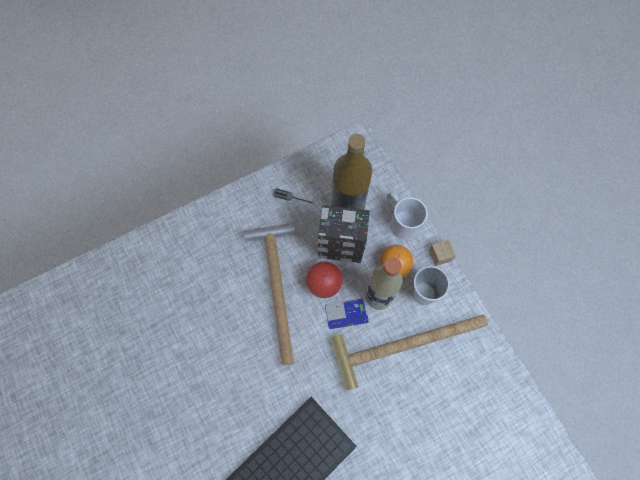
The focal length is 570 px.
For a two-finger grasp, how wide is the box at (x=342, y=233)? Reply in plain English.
Looks like 0.091m.
